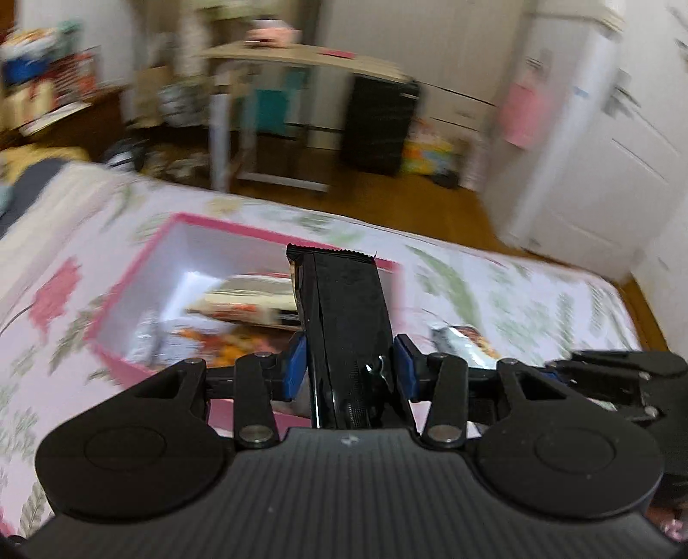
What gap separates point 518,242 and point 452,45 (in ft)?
3.598

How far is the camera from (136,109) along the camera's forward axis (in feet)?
4.219

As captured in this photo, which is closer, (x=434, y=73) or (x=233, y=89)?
(x=233, y=89)

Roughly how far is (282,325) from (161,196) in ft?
1.523

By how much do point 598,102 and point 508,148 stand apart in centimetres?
58.8

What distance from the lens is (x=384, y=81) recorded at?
128.5cm

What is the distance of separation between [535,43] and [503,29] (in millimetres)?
208

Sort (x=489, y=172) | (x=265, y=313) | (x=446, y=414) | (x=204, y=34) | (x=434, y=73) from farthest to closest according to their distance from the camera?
(x=489, y=172)
(x=434, y=73)
(x=204, y=34)
(x=265, y=313)
(x=446, y=414)

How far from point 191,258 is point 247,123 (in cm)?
97.3

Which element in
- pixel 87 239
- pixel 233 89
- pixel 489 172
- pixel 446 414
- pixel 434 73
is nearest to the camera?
pixel 446 414

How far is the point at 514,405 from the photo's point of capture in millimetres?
68

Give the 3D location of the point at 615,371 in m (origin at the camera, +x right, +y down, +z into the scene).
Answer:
(0.172, 0.066, 0.144)

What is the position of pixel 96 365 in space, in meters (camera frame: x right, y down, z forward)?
(-0.318, 0.122, 0.300)

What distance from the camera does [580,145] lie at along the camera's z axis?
3.421 feet

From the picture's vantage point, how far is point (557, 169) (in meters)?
1.150

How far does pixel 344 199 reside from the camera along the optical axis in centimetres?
143.9

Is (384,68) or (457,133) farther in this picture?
(457,133)

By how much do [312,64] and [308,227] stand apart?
51.9 centimetres

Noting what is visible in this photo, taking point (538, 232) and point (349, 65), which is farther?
point (538, 232)

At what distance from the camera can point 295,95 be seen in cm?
138.8

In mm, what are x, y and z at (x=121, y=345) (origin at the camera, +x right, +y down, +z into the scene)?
(-254, 86, 288)

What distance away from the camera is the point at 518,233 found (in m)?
1.405

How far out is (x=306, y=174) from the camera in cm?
151.9
